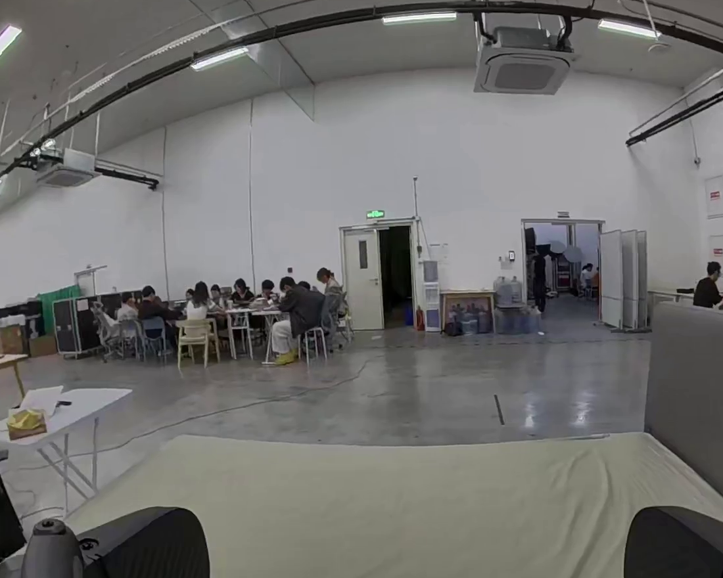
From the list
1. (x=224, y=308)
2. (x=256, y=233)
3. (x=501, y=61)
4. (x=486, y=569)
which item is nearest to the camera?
(x=486, y=569)

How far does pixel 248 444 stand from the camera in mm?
1387

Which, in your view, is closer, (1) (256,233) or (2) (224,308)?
(2) (224,308)

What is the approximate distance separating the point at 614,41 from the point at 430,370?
6.617 m

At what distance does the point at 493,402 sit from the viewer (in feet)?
9.777

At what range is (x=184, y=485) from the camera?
1.055 m

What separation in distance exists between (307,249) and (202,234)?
8.635ft

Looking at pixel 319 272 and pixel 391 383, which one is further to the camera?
pixel 319 272

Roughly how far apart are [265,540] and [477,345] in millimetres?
5023

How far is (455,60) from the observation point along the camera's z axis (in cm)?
651.0

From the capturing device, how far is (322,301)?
17.523 feet

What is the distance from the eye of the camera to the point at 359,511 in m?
0.887

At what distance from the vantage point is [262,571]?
66.5 cm

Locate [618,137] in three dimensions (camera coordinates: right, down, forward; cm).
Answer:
(514.5, -336.3, 615.6)

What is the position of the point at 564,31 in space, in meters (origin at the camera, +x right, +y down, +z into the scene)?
(1.844, -2.639, 2.780)

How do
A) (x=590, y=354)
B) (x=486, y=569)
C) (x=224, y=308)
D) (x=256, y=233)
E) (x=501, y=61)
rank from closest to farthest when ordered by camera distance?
(x=486, y=569), (x=501, y=61), (x=590, y=354), (x=224, y=308), (x=256, y=233)

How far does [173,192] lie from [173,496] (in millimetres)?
8810

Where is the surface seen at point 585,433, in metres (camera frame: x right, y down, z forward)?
(1.534, 0.980, 2.123)

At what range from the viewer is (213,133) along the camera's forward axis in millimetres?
7979

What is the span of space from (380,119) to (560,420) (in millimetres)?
6657

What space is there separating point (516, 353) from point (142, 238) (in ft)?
29.028

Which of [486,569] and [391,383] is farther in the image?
[391,383]

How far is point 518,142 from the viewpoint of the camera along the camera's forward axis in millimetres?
6686
